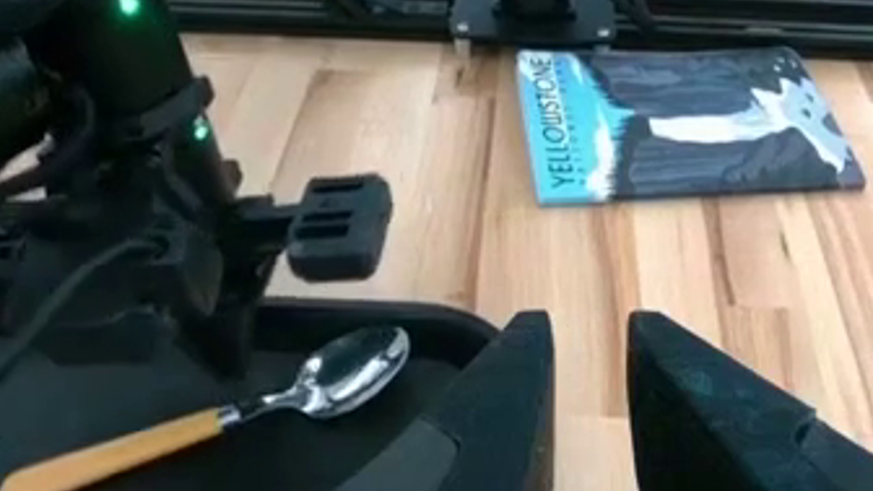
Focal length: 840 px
the orange handle approach-axis distance ahead of gripper: 8.9 in
the spoon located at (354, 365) approach-axis distance ahead of gripper: 10.9 in
alignment offset from the tool axis to the spoon: Left: 3.7 in, down: 6.9 in
